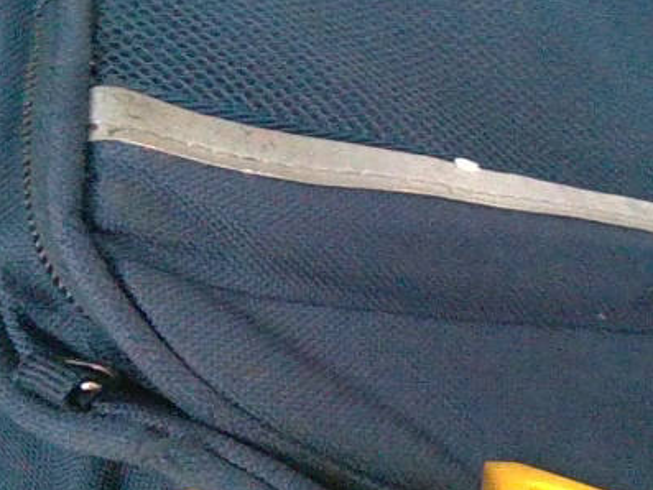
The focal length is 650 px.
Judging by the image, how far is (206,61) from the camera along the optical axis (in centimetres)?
9.8

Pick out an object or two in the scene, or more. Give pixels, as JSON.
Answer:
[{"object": "student bag", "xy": [510, 66]}]

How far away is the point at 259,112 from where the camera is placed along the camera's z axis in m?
0.099

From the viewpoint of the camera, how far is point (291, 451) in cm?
8.2

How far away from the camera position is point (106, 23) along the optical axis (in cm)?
9.7

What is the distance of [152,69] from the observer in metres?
0.096
